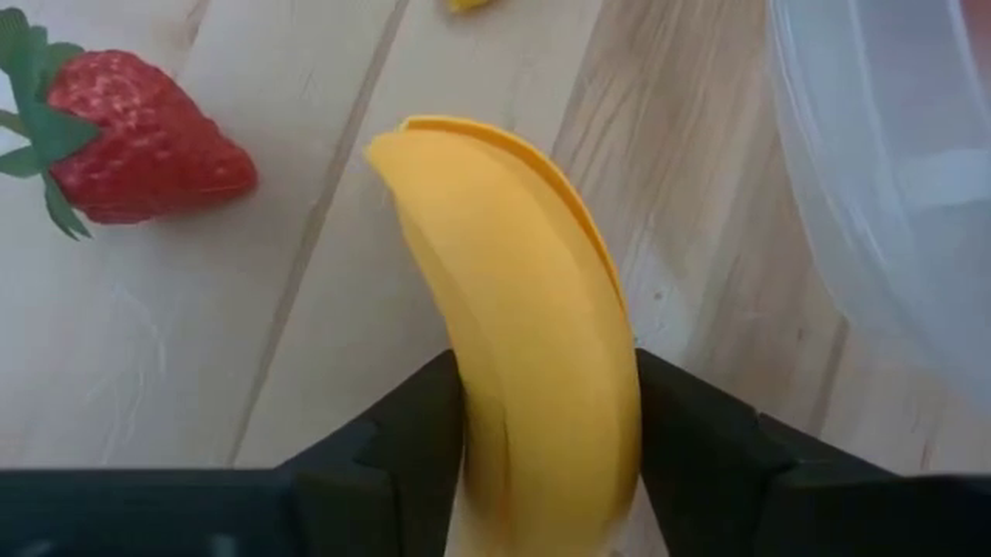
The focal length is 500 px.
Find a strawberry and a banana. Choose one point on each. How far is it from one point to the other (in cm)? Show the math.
Strawberry: pixel (135, 161), depth ≈ 9.0 cm
Banana: pixel (507, 246), depth ≈ 8.5 cm
Gap across the image ≈ 6.9 cm
Depth gap = 9.0 - 8.5 = 0.5 cm
Total distance = √(gap across the image² + depth gap²) = √(6.9² + 0.5²) = 6.9 cm
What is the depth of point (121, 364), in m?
0.11
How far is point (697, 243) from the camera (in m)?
0.12
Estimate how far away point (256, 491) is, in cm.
3.5
